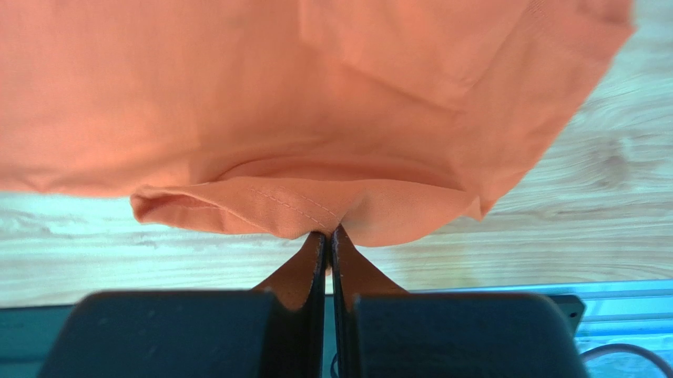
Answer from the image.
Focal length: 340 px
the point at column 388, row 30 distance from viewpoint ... 7.7 in
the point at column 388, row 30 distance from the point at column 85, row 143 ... 8.1 in
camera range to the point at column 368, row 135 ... 8.8 in
